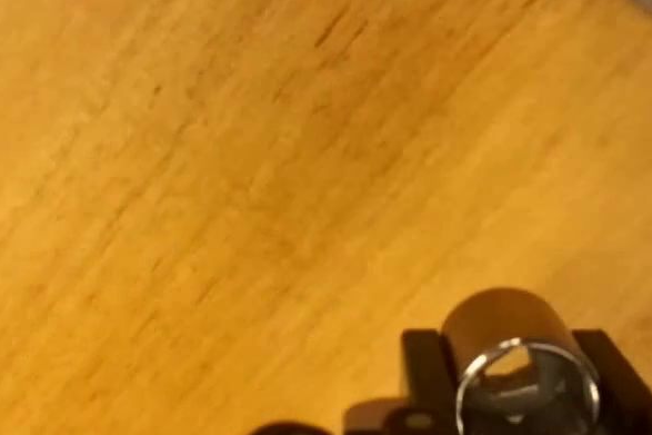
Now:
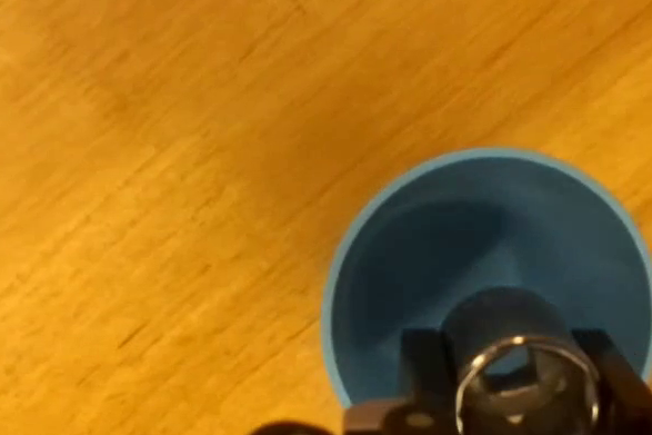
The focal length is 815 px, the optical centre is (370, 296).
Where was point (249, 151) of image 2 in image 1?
out of view
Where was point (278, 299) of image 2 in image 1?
out of view
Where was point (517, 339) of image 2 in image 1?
moved
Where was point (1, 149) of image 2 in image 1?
out of view
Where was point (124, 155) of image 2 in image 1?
out of view
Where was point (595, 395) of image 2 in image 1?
on the gripper
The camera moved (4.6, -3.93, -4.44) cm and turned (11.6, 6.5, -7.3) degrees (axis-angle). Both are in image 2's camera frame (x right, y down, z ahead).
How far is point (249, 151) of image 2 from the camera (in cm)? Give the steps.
In image 1: out of view, so can't triangulate
Depth ≈ 25.2 cm
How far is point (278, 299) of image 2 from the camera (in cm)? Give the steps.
In image 1: out of view, so can't triangulate
Depth ≈ 25.7 cm
